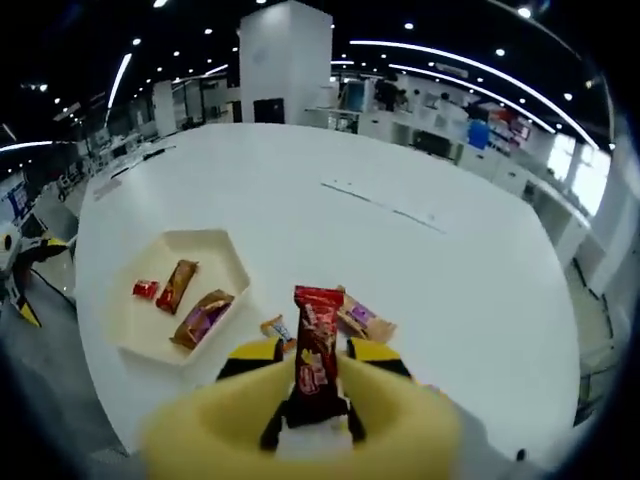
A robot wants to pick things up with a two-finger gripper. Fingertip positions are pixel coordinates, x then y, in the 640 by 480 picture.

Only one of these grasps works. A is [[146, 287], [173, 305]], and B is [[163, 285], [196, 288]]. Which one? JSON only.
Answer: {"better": "B", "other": "finger_hits_object"}

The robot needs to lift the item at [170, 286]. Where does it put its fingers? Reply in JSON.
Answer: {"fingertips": [[163, 280], [195, 295]]}

